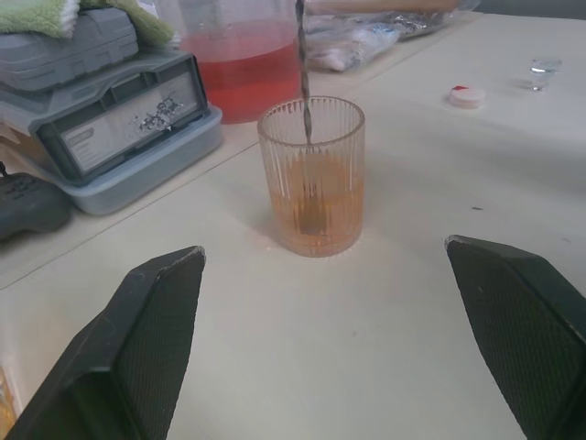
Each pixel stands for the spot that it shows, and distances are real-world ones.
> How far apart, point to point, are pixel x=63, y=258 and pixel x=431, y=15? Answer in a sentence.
The Euclidean distance from pixel x=63, y=258 to pixel x=431, y=15 measures 24.7 inches.
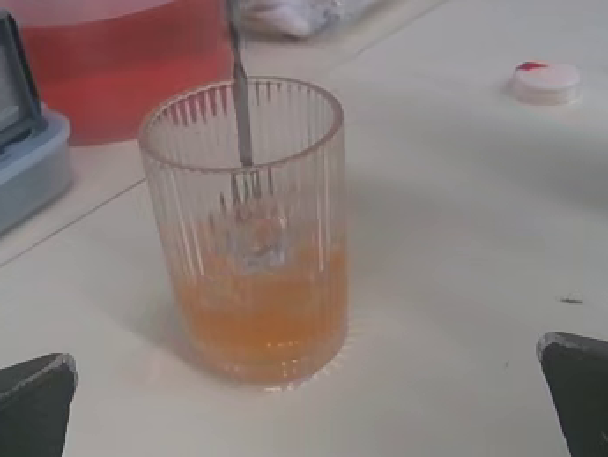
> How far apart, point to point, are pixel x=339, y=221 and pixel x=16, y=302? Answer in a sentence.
The Euclidean distance from pixel x=339, y=221 to pixel x=16, y=302 measures 6.6 inches.
